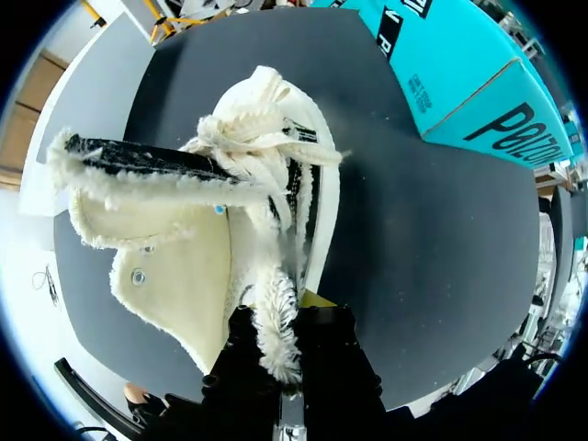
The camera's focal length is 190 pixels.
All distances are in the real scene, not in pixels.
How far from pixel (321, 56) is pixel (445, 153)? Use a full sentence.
The estimated distance from pixel (321, 56) to pixel (445, 153) is 19 centimeters.

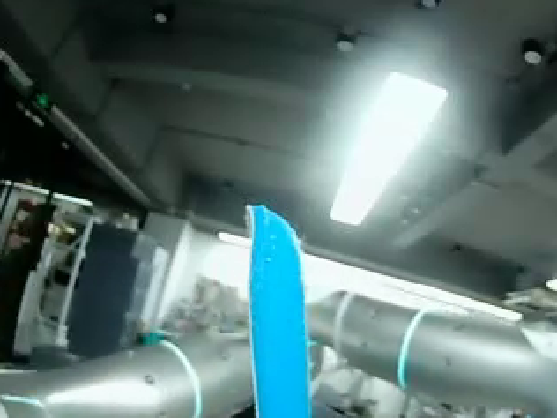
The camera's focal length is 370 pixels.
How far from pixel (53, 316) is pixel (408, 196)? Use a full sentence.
The estimated distance from pixel (53, 316) to pixel (408, 196) is 464 centimeters.

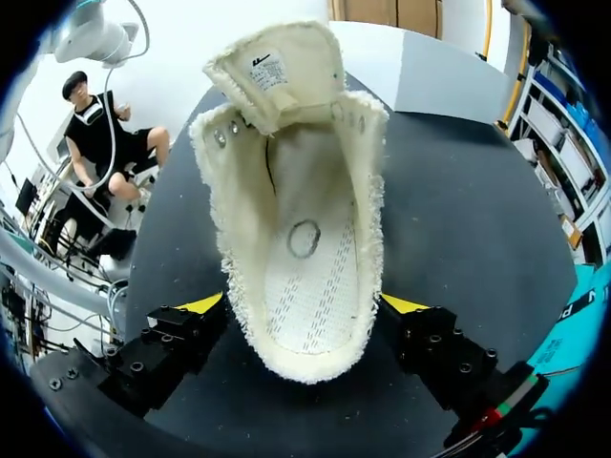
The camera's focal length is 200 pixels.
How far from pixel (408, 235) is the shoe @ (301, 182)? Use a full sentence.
The estimated distance from pixel (408, 235) to the shoe @ (301, 182) is 10 centimeters.

